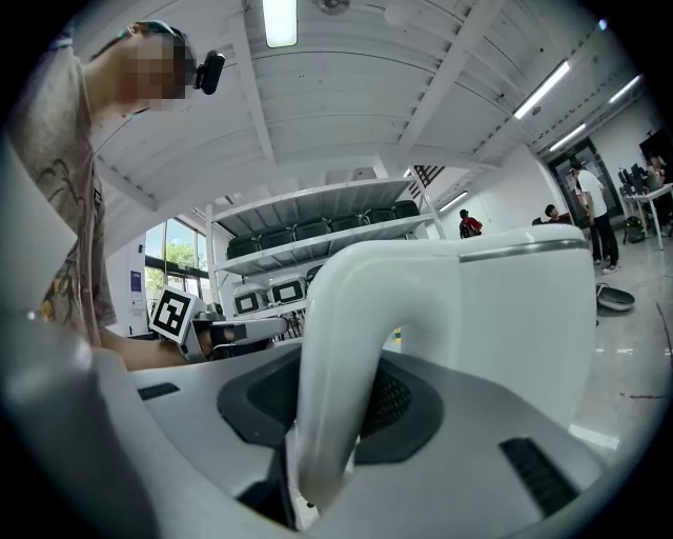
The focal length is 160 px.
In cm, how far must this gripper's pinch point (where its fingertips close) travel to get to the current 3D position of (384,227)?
126.8

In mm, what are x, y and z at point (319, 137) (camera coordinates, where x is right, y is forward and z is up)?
(-235, 1756, 1705)

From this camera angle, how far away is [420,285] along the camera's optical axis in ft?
0.231

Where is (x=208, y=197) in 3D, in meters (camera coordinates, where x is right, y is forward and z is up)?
(-1.775, 1.743, 0.953)

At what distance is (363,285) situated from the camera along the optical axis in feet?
0.225

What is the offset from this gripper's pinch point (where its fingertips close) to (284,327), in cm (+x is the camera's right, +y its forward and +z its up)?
(-7.0, 11.2, -3.8)

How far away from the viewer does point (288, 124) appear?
1450 mm

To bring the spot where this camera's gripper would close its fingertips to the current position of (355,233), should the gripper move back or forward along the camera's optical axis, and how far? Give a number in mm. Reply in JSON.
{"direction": "forward", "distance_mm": 1097}

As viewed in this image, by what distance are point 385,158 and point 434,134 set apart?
3.673 feet

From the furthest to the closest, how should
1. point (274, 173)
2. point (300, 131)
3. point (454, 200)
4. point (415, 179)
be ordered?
point (454, 200) → point (274, 173) → point (300, 131) → point (415, 179)

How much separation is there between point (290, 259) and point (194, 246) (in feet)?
20.402

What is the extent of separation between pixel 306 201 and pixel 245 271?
2.945ft

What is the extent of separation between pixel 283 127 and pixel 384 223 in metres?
1.654

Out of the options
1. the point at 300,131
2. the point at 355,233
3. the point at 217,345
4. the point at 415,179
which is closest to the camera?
the point at 217,345

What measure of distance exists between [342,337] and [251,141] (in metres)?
2.343

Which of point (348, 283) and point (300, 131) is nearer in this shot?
point (348, 283)

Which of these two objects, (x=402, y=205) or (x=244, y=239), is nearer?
(x=244, y=239)

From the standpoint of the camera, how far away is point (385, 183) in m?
1.377

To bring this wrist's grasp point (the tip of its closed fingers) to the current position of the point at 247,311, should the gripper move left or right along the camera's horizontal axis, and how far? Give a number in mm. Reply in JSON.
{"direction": "left", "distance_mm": 744}

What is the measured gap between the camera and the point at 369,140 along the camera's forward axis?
1.993 meters

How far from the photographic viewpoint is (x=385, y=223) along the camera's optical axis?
124.5 centimetres

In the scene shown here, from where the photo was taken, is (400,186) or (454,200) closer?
(400,186)

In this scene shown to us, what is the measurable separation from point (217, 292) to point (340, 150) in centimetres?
229.2

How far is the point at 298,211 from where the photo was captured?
150.8cm

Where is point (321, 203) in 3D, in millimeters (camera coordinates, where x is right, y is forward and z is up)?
(-152, 1477, 608)

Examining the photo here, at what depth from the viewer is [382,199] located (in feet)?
5.724

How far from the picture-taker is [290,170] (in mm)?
1912
